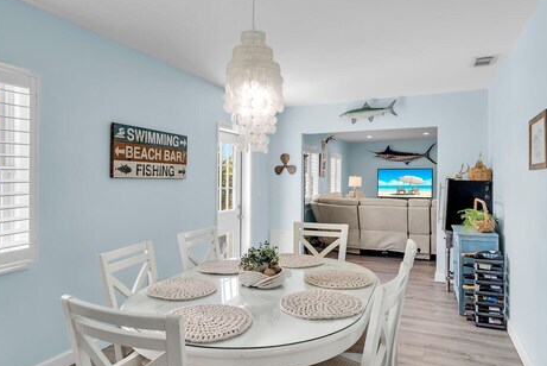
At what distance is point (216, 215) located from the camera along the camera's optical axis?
4912 mm

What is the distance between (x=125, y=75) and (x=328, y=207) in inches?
189

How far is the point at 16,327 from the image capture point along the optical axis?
253 cm

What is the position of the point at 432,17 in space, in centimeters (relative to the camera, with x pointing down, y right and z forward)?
(-113, 108, 288)

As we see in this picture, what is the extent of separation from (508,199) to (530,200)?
0.90 m

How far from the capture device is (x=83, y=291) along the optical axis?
3059 millimetres

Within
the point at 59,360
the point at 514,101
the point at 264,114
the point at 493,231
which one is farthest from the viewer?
the point at 493,231

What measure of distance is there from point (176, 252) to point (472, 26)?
125 inches

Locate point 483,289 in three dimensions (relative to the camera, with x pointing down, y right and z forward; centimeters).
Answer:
(92, 183, 380)

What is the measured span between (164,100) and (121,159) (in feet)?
2.86

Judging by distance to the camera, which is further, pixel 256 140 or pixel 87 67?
pixel 87 67

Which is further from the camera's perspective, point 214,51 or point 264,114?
point 214,51

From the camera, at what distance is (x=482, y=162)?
507cm

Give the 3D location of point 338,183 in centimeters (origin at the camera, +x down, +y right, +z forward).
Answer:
(1, 176, 1151)

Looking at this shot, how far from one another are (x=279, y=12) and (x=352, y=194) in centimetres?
753

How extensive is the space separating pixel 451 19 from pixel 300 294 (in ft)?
7.15

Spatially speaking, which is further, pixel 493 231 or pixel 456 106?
pixel 456 106

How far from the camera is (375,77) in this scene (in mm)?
4546

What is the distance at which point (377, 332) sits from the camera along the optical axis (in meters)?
1.49

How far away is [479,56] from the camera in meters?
3.79

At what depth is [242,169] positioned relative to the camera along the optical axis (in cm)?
567

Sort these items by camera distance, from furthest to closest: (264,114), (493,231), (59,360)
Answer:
(493,231) > (59,360) > (264,114)

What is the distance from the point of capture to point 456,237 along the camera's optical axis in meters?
4.24
